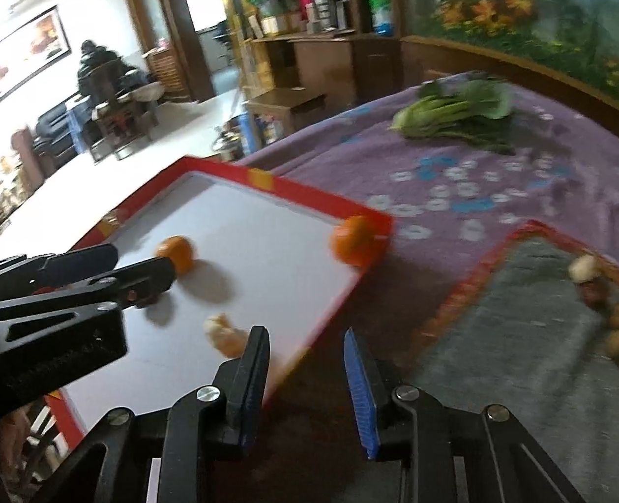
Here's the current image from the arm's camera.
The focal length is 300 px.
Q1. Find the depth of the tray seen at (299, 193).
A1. Roughly 25.8 cm.

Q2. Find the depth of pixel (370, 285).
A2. Roughly 21.3 cm.

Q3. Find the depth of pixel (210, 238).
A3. Roughly 25.6 cm.

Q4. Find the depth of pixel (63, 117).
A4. Roughly 277.7 cm.

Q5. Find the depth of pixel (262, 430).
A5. Roughly 14.9 cm.

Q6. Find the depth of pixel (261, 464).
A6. Roughly 13.3 cm.

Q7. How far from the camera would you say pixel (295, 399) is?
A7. It's roughly 16.2 cm from the lens.

